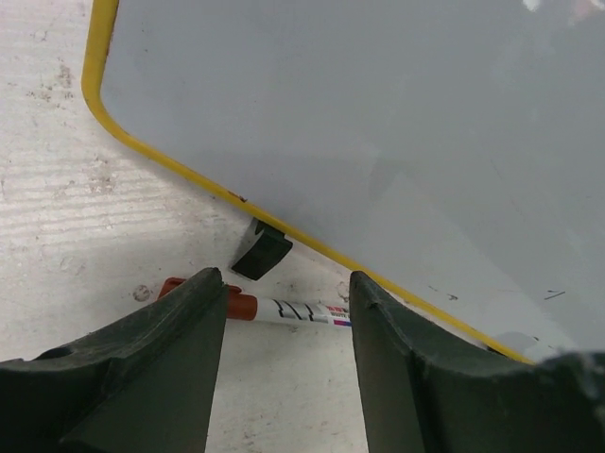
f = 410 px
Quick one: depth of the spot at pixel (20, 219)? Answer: Close to 151 millimetres.
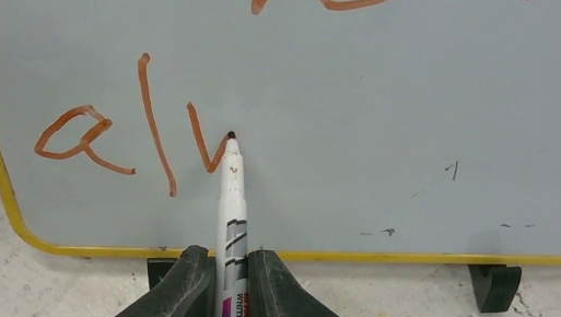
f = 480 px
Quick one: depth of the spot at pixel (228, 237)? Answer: Close to 145 millimetres.
